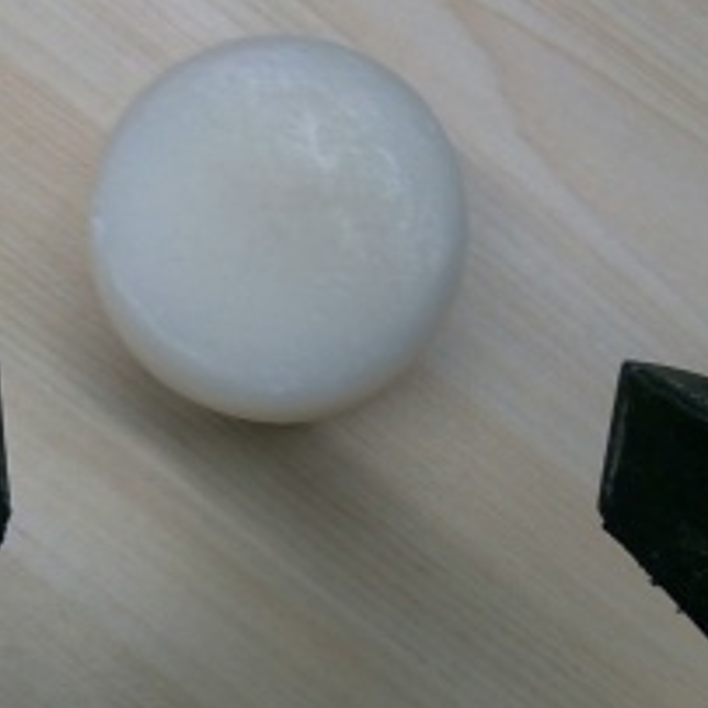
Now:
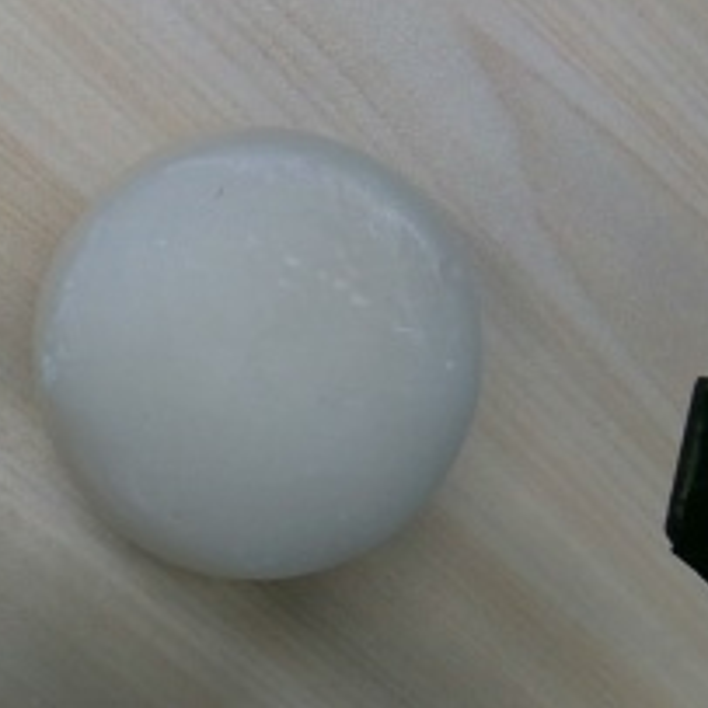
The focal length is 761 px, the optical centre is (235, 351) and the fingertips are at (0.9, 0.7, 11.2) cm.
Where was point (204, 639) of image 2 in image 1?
[253, 533]
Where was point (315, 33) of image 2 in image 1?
out of view
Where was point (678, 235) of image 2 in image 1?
[652, 138]
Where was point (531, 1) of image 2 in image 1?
out of view
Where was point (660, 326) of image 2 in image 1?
[646, 218]
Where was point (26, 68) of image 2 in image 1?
[76, 47]
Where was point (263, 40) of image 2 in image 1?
[266, 8]
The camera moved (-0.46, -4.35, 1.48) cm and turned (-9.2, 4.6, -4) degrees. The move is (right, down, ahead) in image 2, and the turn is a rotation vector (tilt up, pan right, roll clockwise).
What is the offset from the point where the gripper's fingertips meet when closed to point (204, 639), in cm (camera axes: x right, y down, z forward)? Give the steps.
Match in image 1: (253, 533)
Lens distortion: small
Without the rotation = (253, 533) rotated by (9.2, -4.6, 4) degrees = (184, 406)
Shift in y = 406 − 639 = -233 px
Pixels from centre = 406 − 351 = 55 px
Depth = (focal length × move down − pixels from centre × move ahead) ÷ shift = (761 × (-4.35) − 55 × 1.48) ÷ (-233) = (-3310.35 − 81.4) ÷ (-233) = -3391.75 ÷ (-233) = 14.6 cm
Right of the camera = (x − centre x) × depth ÷ focal length = (204 − 235) × 14.6 ÷ 761 = -0.6 cm
Down from the camera = (y − centre y) × depth ÷ focal length = (639 − 351) × 14.6 ÷ 761 = 5.5 cm
From the fingertips = (right, down, depth) − fingertips = (-0.6, 5.5, 14.6) − (0.9, 0.7, 11.2) = (-1.5, 4.8, 3.4) cm
Would the fingertips close on that exact spot? no
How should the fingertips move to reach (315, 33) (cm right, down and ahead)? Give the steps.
Match in image 1: out of view, so can't triangulate
Depth ≈ 13.6 cm
Right of the camera = (x − centre x) × depth ÷ focal length = (315 − 235) × 13.6 ÷ 761 = 1.4 cm
Down from the camera = (y − centre y) × depth ÷ focal length = (33 − 351) × 13.6 ÷ 761 = -5.7 cm
From the fingertips = (right, down, depth) − fingertips = (1.4, -5.7, 13.6) − (0.9, 0.7, 11.2) = (0.5, -6.4, 2.4) cm
Would the fingertips close on that exact spot? no
